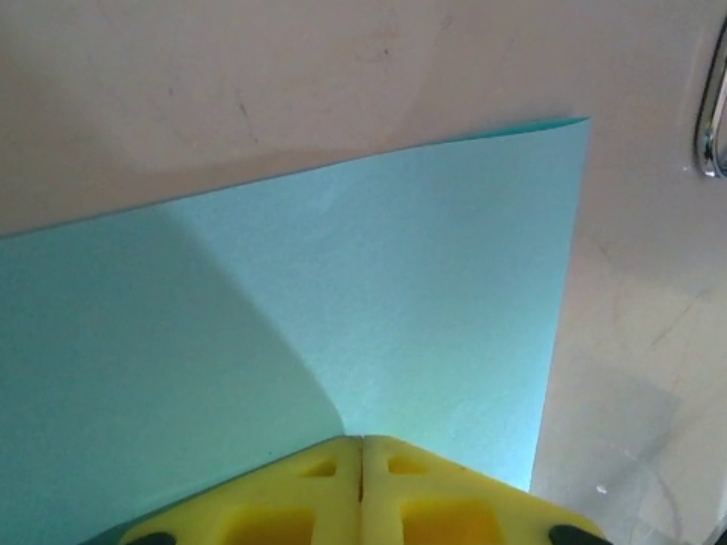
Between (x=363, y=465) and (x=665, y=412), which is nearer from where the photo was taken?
(x=363, y=465)

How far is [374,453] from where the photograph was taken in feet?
0.276

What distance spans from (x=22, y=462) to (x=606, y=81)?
108 mm

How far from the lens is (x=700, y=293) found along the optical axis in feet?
0.647

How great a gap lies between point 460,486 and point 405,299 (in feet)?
0.091

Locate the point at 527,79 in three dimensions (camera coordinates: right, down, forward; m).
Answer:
(0.026, -0.030, 0.092)

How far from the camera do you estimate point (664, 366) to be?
19.7cm

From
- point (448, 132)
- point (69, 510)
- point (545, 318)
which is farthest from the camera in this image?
point (545, 318)

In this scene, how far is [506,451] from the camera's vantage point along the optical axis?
0.442 feet

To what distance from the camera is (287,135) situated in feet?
0.215

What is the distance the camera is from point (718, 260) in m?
0.199

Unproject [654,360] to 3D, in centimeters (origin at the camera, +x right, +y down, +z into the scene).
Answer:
(9.1, 2.7, 18.8)

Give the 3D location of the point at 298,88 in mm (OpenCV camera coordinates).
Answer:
(-7, -20, 64)

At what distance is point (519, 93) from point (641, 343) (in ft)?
0.360

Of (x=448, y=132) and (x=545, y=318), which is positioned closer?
(x=448, y=132)

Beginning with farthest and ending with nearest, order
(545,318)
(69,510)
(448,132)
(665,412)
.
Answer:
(665,412) > (545,318) > (448,132) > (69,510)

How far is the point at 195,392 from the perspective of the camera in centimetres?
6.9

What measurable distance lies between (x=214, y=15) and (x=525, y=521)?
2.45 inches

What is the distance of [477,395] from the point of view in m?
0.116

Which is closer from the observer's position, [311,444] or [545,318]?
[311,444]

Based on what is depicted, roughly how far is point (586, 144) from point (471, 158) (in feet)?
0.114

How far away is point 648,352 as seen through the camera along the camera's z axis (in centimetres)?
18.1
